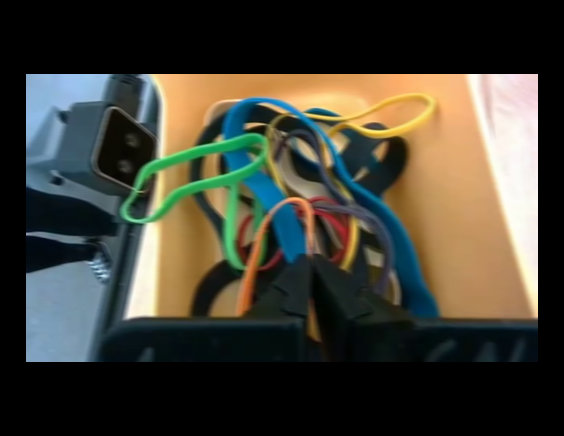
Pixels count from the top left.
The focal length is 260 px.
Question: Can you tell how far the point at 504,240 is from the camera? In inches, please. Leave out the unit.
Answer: 3.2

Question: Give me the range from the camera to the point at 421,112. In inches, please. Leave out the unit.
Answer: 4.7

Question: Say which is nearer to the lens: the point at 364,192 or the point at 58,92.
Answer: point at 364,192

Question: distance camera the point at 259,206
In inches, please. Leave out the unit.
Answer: 5.3

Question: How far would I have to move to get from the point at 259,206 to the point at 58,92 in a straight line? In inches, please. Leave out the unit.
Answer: 63.7

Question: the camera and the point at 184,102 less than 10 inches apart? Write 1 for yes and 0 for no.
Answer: 1

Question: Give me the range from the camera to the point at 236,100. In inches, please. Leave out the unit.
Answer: 6.7

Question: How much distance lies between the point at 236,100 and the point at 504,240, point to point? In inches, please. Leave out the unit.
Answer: 6.3

